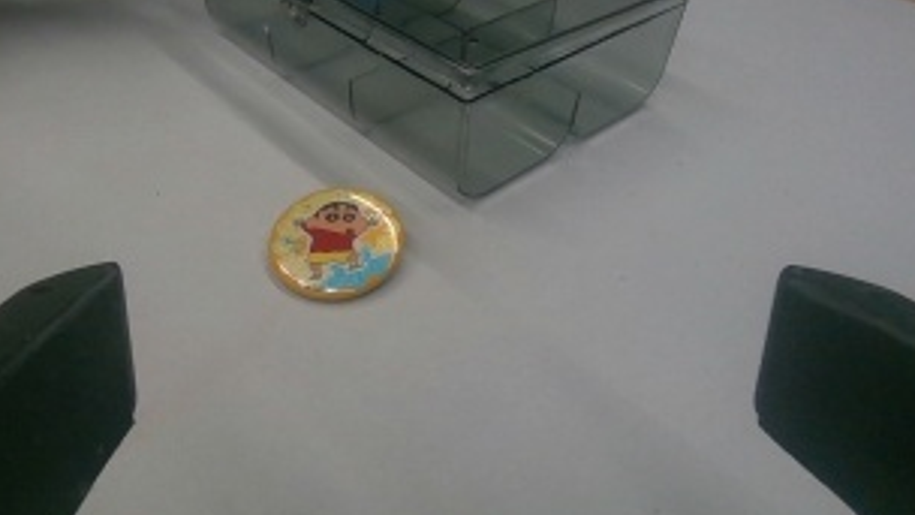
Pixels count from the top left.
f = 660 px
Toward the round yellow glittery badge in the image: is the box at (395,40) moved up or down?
down
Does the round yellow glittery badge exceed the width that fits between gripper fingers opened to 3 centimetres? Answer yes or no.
yes
